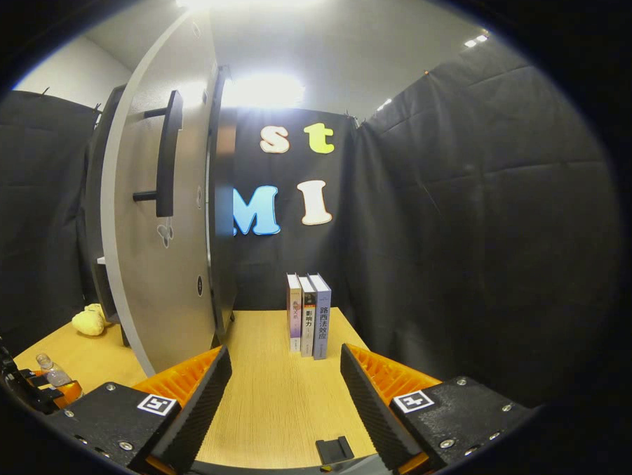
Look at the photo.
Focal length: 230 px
1. Which of the spot at pixel [195, 320] and the door seen at [149, 271] is at the greater distance from the camera?
(1) the door seen at [149, 271] (2) the spot at pixel [195, 320]
2
2. Which of the spot at pixel [299, 169] and the spot at pixel [387, 367] is at the greater distance from the camera?
(1) the spot at pixel [387, 367] (2) the spot at pixel [299, 169]
2
3. Which of the spot at pixel [132, 171] and the spot at pixel [388, 218] is at the greater distance from the camera?
(1) the spot at pixel [132, 171] (2) the spot at pixel [388, 218]
2
4. Which of the spot at pixel [195, 160] and the spot at pixel [395, 133] is at the greater distance from the camera?
(1) the spot at pixel [195, 160] (2) the spot at pixel [395, 133]
2
5. For the log: distance between the spot at pixel [387, 367] and the door seen at [149, 271]?
(1) 146 millimetres (2) 223 millimetres
2
